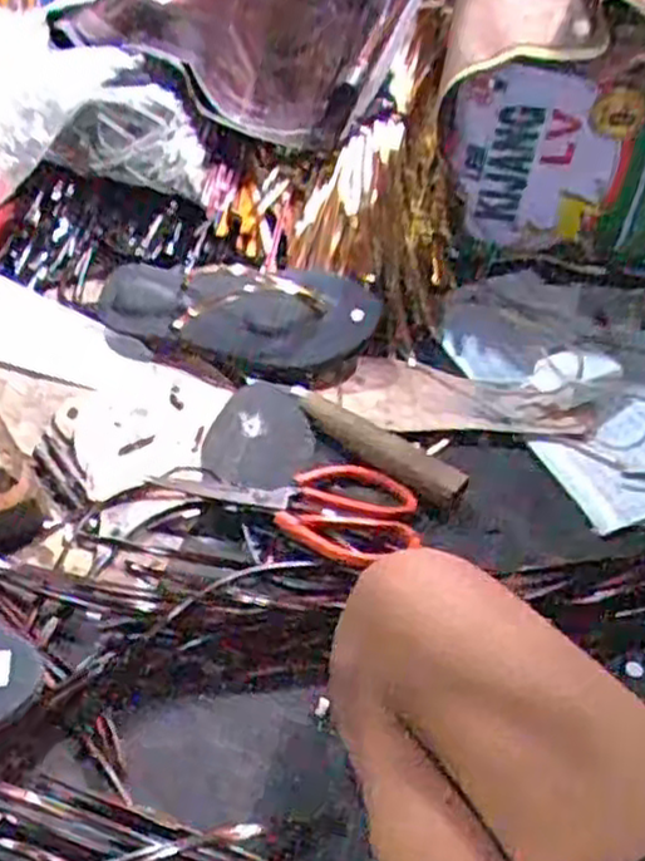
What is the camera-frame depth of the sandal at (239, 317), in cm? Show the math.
Opposite edges: (97, 303), (374, 333)
Actual size across the line of sight ≈ 25.5 cm
Size in the image = √((374 − 97)² + (333 − 303)²) = 279 px
Focal length ≈ 900 px
Distance from the camera = focal length × actual size ÷ size in the image = 900 × 25.5 ÷ 279 = 82.3 cm
